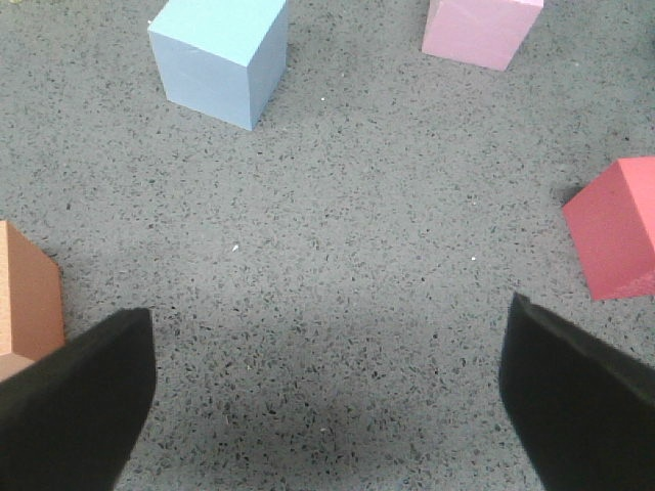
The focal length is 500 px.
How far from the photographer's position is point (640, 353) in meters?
0.29

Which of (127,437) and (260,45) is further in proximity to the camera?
(260,45)

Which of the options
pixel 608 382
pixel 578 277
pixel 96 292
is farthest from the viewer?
pixel 578 277

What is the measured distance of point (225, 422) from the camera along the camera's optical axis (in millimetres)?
252

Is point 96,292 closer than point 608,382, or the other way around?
point 608,382

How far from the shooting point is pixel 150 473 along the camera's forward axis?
9.45 inches

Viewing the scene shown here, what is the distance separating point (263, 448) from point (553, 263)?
7.80 inches

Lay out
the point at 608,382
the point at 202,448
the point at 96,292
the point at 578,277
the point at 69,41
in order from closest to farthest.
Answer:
the point at 608,382 → the point at 202,448 → the point at 96,292 → the point at 578,277 → the point at 69,41

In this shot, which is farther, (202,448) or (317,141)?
(317,141)

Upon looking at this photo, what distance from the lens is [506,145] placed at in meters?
0.34

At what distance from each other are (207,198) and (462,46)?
8.17 inches

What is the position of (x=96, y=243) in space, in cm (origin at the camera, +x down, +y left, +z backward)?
(1.2, 13.1, -28.5)

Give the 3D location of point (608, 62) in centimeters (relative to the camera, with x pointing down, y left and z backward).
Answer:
(-12.1, -21.2, -38.2)

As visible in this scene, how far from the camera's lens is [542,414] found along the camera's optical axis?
8.6cm

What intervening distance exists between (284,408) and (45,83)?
0.835 ft

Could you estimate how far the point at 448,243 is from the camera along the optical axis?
0.31m

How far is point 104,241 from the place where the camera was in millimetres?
286

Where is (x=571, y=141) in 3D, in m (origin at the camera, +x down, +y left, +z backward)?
(-0.056, -0.167, -0.348)

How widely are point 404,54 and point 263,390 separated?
251mm

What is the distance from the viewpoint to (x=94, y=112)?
32.2 centimetres

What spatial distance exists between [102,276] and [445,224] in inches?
7.94

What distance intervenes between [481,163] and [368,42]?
0.12 meters

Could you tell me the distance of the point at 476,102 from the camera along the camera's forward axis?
0.35m
